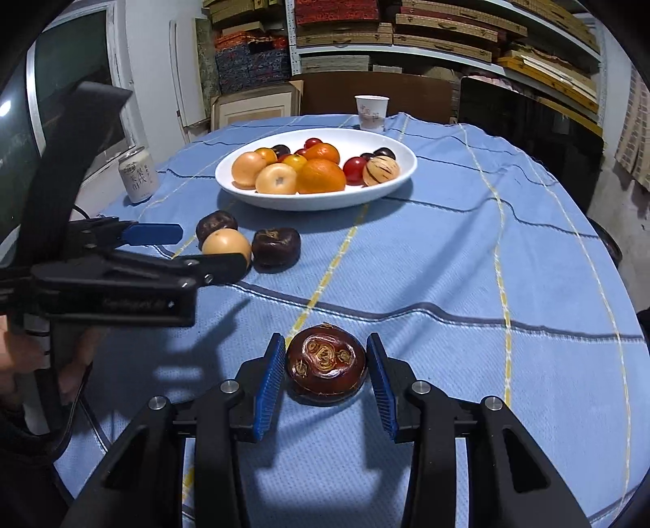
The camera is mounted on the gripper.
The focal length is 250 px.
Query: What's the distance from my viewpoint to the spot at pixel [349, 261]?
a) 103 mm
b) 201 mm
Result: b)
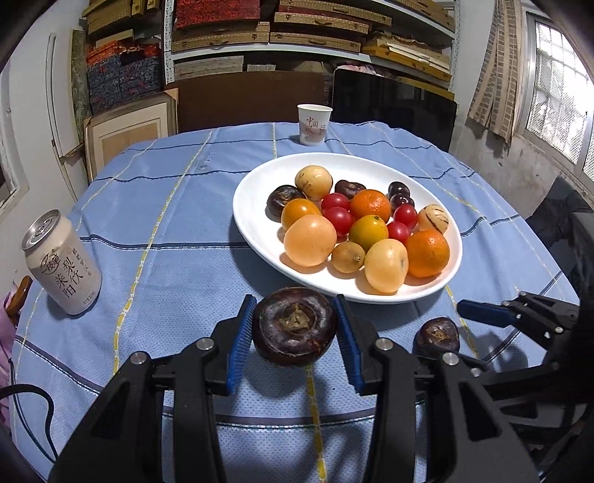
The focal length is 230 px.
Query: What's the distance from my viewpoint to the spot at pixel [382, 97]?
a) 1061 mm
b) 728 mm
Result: a)
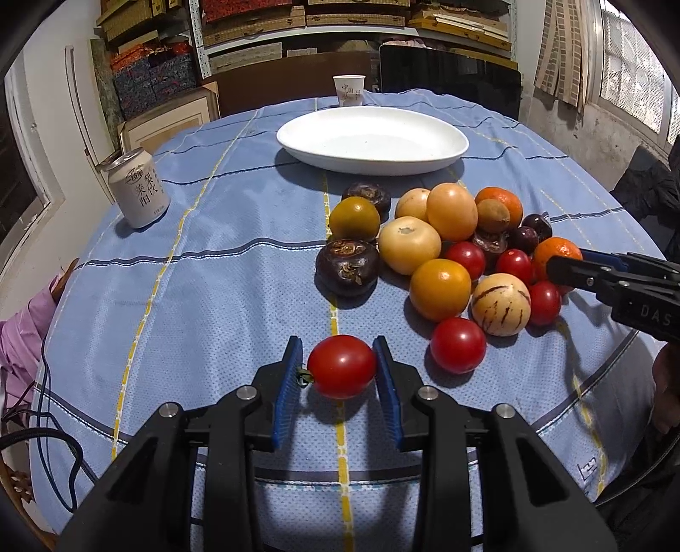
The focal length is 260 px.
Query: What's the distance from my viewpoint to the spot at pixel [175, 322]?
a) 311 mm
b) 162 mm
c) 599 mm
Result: b)
